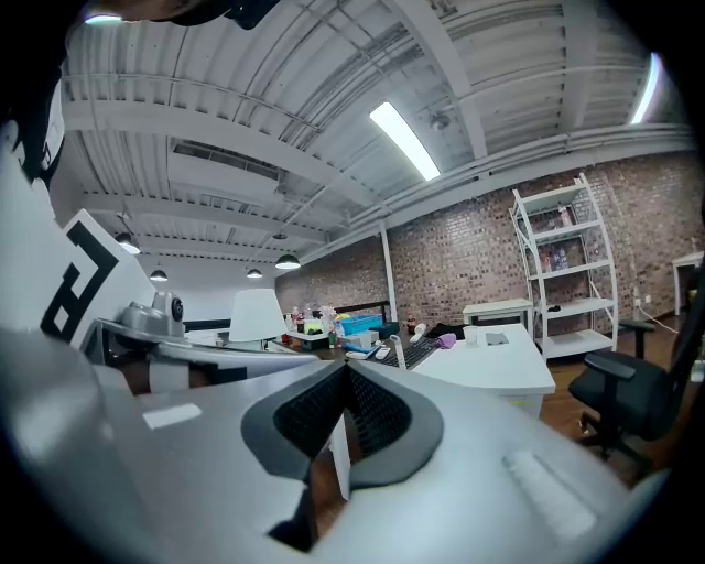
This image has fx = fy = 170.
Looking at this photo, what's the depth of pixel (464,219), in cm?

about 222.4 centimetres

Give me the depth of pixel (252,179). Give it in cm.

about 176.7 centimetres

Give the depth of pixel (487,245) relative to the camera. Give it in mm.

about 1995 millimetres

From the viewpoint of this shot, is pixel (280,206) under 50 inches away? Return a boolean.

false

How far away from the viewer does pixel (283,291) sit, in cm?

about 600.3 centimetres

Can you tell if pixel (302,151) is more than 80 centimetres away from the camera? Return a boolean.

true

